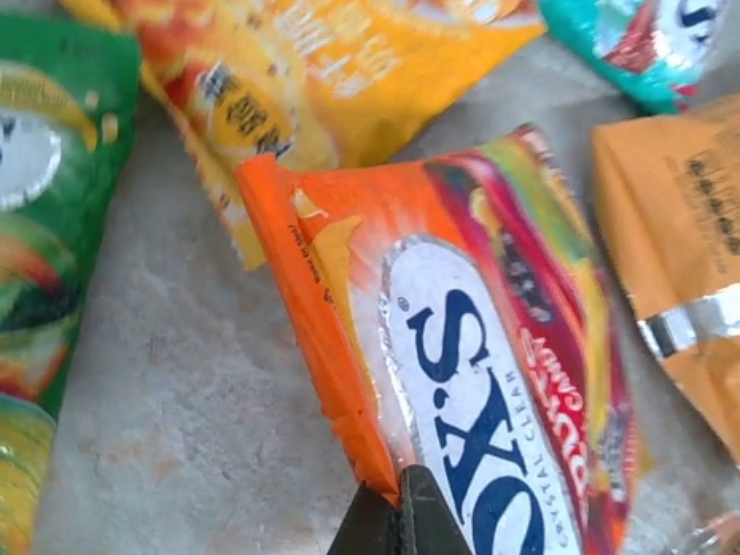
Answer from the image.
point (x=532, y=371) z-depth = 12.8 centimetres
distance from camera to point (x=204, y=543) = 17.8 centimetres
point (x=124, y=151) observed depth = 17.7 centimetres
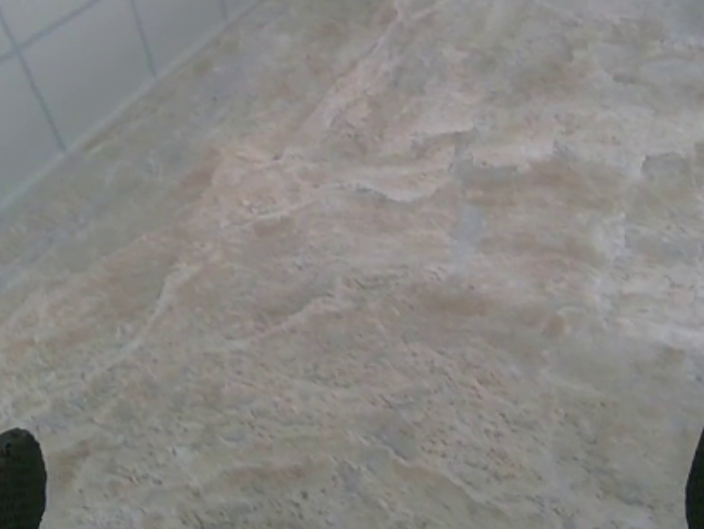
point (x=407, y=264) z-depth = 23.2 centimetres
distance from camera to point (x=448, y=326) = 21.1 centimetres
point (x=329, y=23) observed depth = 36.9 centimetres
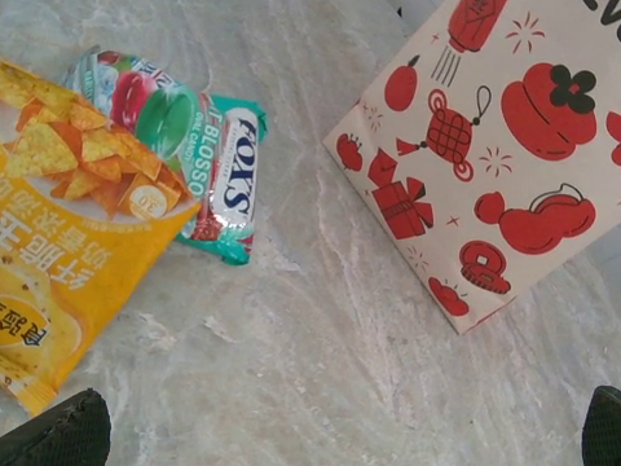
point (x=198, y=246) z-depth = 33.4 centimetres
distance from camera to point (x=1, y=454) = 7.1 centimetres
point (x=315, y=241) observed depth = 39.6 centimetres
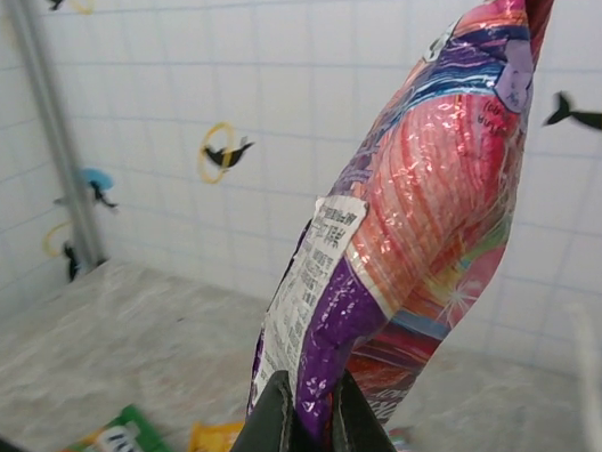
point (x=54, y=109) z-depth = 77.9 centimetres
distance from camera to point (x=182, y=419) = 53.6 centimetres
point (x=196, y=174) observed depth = 72.7 centimetres
